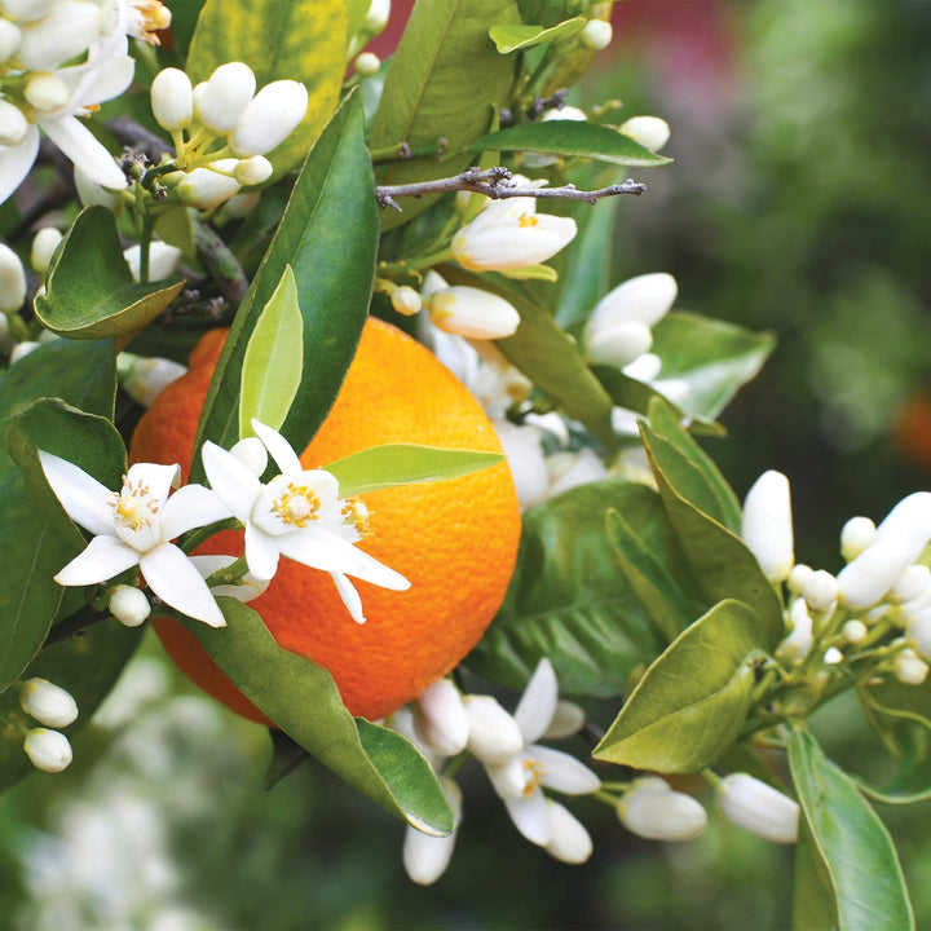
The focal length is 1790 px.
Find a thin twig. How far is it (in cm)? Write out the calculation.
Pixel: (497, 189)
Endpoints: (375, 189), (644, 189)
Span in pixels = 644 − 375 = 269 px
Physical span ≈ 4.9 cm
Distance = focal length × physical span ÷ span in pixels = 1790 × 4.9 ÷ 269 = 32.6 cm
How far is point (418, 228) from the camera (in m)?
0.371
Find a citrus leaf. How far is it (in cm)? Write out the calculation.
Pixel: (321, 283)
Endpoints: (199, 480), (357, 95)
Span in pixels = √((357 − 199)² + (480 − 95)²) = 416 px
Physical span ≈ 7.4 cm
Distance = focal length × physical span ÷ span in pixels = 1790 × 7.4 ÷ 416 = 31.8 cm
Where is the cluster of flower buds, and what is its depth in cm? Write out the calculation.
Pixel: (503, 766)
Endpoints: (420, 696), (591, 843)
Span in pixels = √((591 − 420)² + (843 − 696)²) = 225 px
Physical span ≈ 4.8 cm
Distance = focal length × physical span ÷ span in pixels = 1790 × 4.8 ÷ 225 = 38.2 cm
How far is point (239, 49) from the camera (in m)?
0.333
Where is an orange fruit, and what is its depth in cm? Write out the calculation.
Pixel: (401, 528)
Endpoints: (370, 318), (397, 706)
Span in pixels = √((397 − 370)² + (706 − 318)²) = 389 px
Physical span ≈ 7.3 cm
Distance = focal length × physical span ÷ span in pixels = 1790 × 7.3 ÷ 389 = 33.6 cm
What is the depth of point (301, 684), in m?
0.296
